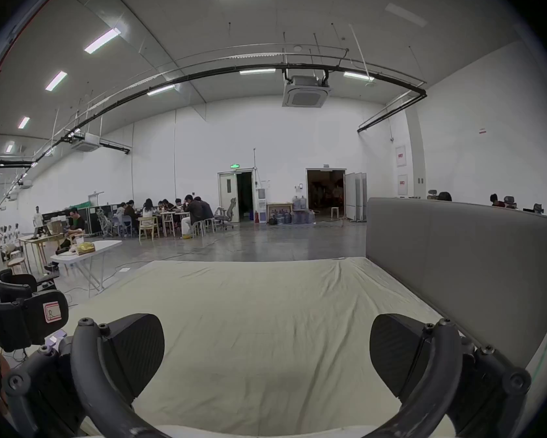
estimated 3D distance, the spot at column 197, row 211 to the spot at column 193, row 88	15 feet
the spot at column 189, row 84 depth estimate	16 feet
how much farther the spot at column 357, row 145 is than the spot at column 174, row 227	6 feet
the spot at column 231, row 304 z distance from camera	3 feet
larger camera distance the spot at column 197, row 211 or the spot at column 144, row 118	The spot at column 144, row 118
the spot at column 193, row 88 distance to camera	17 feet
